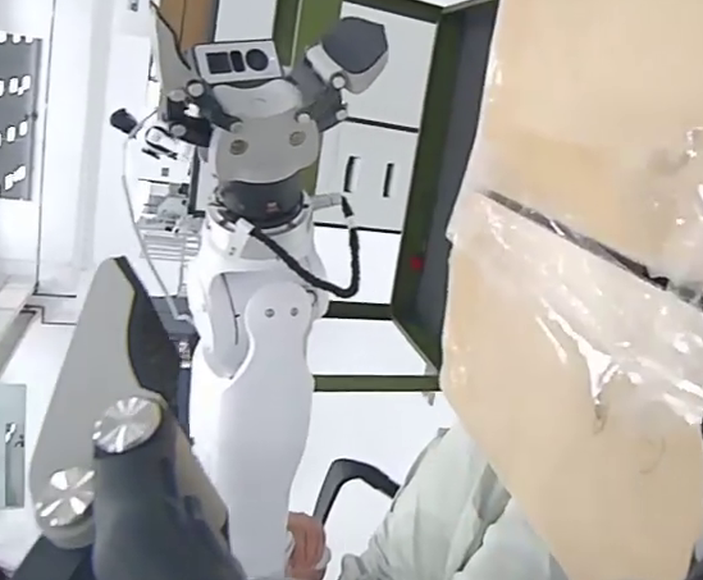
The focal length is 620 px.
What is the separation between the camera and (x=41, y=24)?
621.9 centimetres

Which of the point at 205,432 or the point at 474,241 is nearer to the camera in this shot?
the point at 474,241

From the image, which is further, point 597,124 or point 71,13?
point 71,13

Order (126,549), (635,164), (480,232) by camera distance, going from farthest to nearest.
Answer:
(480,232), (635,164), (126,549)

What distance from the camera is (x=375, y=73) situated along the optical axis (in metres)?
0.385

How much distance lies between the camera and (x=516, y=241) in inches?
9.85

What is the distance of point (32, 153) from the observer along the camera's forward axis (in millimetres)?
6504

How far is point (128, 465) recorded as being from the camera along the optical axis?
8.3 cm

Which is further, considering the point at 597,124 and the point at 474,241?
the point at 474,241

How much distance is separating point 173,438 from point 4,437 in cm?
685.4

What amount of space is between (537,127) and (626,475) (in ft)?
0.442

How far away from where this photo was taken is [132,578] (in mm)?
74

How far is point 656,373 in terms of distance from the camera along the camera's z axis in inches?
6.80

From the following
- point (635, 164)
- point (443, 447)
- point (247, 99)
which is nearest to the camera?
point (635, 164)

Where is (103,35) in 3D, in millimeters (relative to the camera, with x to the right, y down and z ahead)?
(-2371, -2412, 6027)

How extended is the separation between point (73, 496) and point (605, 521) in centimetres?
16.9

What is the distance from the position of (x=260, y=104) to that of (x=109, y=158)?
21.226ft

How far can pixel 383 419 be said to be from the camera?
2.631 metres

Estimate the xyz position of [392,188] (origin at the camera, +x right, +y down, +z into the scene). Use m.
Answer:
(0.108, -0.304, 1.848)

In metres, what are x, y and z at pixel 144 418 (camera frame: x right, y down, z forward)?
(-0.027, 0.017, 0.089)

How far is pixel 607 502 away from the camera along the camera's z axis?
196 mm

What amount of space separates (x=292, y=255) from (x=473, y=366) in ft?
0.645

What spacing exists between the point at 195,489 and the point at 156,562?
0.43 inches
